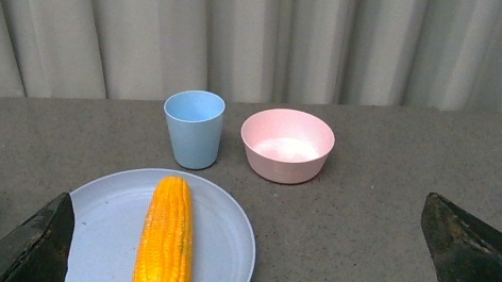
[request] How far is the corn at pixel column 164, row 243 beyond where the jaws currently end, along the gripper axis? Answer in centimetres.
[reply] 19.6 centimetres
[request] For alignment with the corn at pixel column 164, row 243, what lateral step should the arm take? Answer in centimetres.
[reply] left 4.5 centimetres
